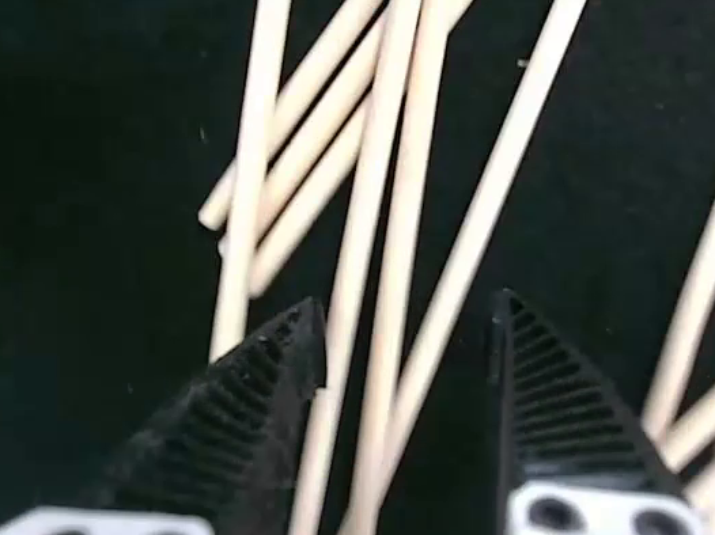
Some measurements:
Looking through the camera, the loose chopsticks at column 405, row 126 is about 4.9 in away.
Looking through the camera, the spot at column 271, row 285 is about 5.2 in away.
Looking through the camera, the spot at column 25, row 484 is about 5.6 in away.
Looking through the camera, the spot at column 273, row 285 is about 5.2 in away.
